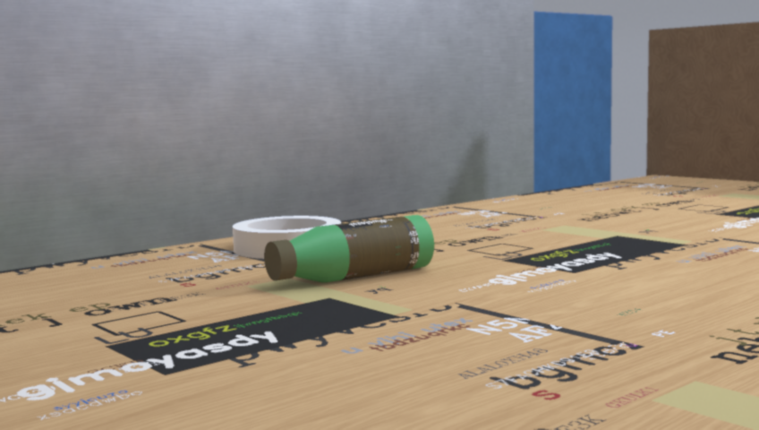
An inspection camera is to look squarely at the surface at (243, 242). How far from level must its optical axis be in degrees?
0
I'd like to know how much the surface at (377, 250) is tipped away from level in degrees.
85
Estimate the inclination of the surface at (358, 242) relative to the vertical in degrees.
26
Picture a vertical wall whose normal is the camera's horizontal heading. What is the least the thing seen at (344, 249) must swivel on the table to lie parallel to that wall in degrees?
33
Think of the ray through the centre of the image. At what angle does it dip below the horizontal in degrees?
8
